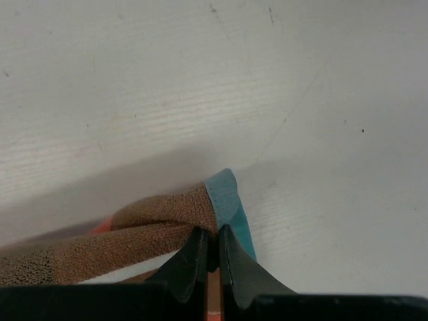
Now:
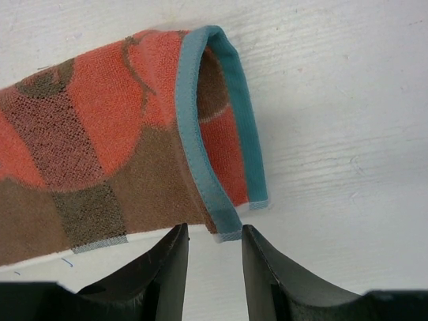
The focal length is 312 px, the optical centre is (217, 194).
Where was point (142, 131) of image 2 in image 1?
hidden
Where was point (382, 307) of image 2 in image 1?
on the gripper
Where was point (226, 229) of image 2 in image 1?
moved
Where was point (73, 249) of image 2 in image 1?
out of view
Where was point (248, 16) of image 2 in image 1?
[266, 221]
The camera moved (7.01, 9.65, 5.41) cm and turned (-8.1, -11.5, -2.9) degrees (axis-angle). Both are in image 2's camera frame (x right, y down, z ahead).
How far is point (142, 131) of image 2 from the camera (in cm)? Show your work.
Same point in image 1: hidden, so can't triangulate
Estimated depth ≈ 20.6 cm
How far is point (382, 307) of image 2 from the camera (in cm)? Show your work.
Same point in image 1: it moves with the camera, so can't triangulate
Estimated depth ≈ 3.2 cm
